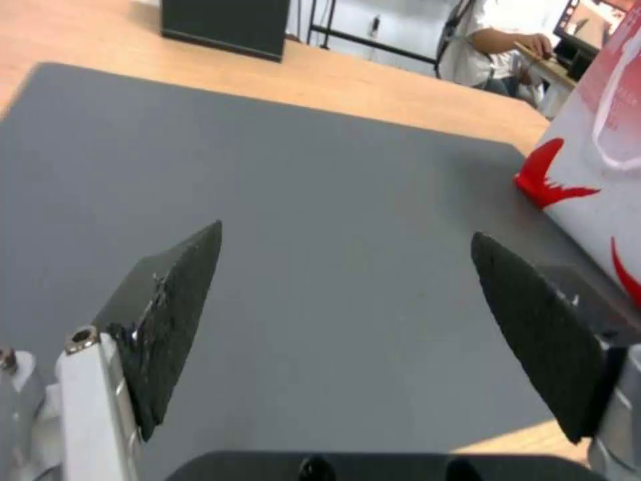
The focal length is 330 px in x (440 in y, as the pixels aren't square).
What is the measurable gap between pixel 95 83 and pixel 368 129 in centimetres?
37.3

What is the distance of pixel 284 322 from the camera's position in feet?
0.861

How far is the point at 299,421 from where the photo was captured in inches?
8.70

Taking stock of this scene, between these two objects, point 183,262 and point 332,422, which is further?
point 332,422

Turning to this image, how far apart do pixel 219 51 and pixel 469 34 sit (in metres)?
1.880

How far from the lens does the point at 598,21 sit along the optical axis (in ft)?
4.058

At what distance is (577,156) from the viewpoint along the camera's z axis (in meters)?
0.437

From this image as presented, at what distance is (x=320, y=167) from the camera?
0.411 meters

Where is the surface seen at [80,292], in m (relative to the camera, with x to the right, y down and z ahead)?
(-0.174, 0.028, 0.228)

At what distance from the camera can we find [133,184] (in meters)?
0.304

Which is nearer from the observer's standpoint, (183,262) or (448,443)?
(183,262)

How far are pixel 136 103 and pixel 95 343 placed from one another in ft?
1.246

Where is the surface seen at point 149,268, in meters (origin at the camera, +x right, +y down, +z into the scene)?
(-0.051, 0.006, 0.094)

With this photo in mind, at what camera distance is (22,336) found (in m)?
0.201

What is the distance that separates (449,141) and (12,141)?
1.957 feet

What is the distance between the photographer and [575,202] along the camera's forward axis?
44.6cm

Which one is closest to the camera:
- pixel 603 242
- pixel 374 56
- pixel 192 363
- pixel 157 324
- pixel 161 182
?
pixel 157 324
